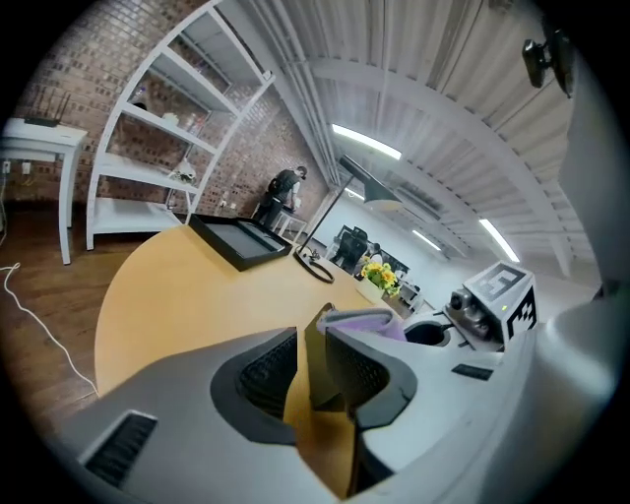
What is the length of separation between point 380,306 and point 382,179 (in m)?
4.19

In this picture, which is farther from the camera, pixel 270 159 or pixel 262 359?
pixel 270 159

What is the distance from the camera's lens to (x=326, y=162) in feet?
13.65

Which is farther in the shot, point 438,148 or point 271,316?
point 438,148

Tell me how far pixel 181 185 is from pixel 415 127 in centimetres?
314.2

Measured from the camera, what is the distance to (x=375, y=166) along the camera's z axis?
3.40 m

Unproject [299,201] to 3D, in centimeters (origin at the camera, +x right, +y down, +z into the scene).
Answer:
(-34.7, -121.2, 355.1)

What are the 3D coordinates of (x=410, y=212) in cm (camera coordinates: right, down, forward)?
(290.4, -115.1, 393.3)

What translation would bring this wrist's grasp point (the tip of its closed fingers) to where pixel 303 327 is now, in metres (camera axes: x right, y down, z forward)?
(-0.028, 0.099, 0.166)

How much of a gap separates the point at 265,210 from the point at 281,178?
65.3 cm

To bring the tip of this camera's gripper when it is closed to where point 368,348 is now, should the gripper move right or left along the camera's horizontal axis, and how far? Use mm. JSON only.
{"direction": "right", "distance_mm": 22}

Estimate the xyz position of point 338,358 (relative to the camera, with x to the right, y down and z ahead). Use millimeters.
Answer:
(17, 75, 89)

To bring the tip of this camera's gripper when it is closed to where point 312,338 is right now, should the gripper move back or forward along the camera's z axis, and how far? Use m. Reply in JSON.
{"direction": "forward", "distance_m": 0.116}

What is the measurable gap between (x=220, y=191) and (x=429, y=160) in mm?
3765

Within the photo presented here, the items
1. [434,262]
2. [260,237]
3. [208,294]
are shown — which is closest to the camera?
[208,294]

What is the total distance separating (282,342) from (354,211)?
17.869 ft

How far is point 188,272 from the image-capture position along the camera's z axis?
221 mm

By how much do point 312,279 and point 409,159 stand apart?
3.38 metres

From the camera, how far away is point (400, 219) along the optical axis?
4612mm

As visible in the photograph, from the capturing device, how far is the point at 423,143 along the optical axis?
1825 mm

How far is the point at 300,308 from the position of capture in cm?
33.0

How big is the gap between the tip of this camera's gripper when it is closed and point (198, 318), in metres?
0.18

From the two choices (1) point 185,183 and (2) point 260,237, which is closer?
(2) point 260,237

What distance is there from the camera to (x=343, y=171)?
451.2 cm

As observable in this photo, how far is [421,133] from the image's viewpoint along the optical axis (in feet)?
5.47

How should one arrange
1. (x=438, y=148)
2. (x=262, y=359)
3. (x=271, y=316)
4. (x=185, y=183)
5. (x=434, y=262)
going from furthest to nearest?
(x=434, y=262) > (x=438, y=148) > (x=185, y=183) > (x=271, y=316) > (x=262, y=359)

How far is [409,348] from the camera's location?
6.4 cm
